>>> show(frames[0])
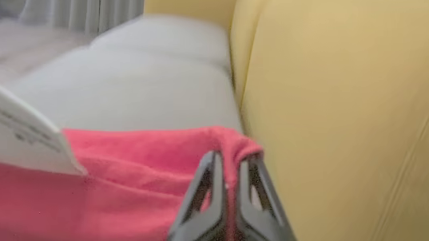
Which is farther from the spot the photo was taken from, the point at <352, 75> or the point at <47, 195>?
I'd go with the point at <352, 75>.

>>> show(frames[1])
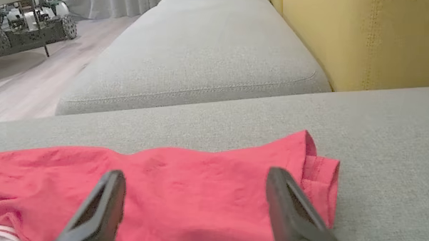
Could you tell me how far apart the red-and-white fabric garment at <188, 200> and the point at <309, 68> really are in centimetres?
51.8 cm

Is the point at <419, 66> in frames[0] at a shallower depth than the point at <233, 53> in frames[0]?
Yes.

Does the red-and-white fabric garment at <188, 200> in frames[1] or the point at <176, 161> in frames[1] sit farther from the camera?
The point at <176, 161> in frames[1] is further.

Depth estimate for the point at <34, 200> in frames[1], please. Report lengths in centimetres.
The point at <34, 200> in frames[1] sits about 23.1 cm away.

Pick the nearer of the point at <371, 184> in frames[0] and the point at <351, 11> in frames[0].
The point at <371, 184> in frames[0] is closer to the camera.

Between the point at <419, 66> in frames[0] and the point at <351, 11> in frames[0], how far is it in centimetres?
Roughly 23.2 cm.

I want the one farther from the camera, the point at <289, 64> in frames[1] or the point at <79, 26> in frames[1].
I'd go with the point at <79, 26> in frames[1].

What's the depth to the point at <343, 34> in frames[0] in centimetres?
Roughly 54.3 cm from the viewpoint.

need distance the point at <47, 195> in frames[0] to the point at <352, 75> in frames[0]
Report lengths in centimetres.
~39.5 cm

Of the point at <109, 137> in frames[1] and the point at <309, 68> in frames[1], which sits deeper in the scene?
It would be the point at <309, 68> in frames[1].

